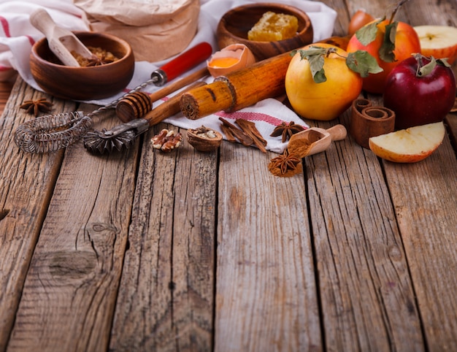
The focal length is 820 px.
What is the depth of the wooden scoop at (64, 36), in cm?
89.9
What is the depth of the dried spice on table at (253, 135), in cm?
84.1
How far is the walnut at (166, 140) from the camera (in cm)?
82.8
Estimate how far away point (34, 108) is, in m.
0.88
